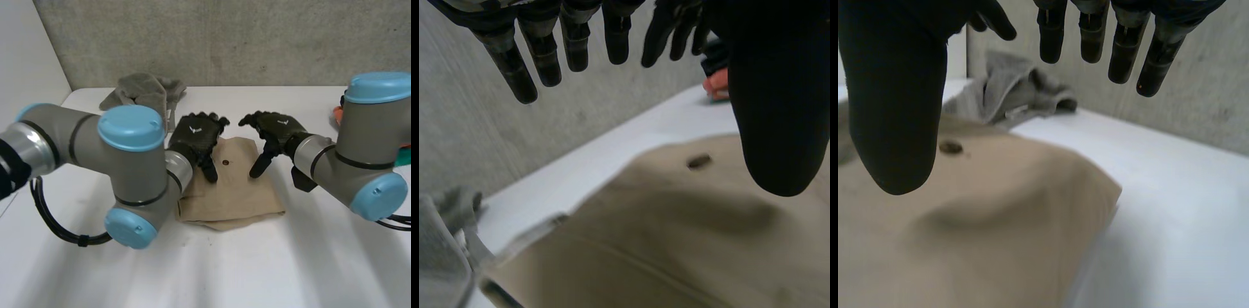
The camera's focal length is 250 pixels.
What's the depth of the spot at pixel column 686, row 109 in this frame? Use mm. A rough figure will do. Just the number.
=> 629
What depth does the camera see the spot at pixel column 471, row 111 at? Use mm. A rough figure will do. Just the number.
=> 536
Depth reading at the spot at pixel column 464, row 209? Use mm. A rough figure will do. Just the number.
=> 435
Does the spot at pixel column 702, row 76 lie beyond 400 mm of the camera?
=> yep
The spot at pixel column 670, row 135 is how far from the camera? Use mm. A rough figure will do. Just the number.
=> 491
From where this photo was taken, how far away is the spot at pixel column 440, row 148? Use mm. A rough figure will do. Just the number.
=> 512
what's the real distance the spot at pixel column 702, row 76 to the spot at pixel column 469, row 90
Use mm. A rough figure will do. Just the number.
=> 742
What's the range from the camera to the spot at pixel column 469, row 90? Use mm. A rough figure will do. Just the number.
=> 530
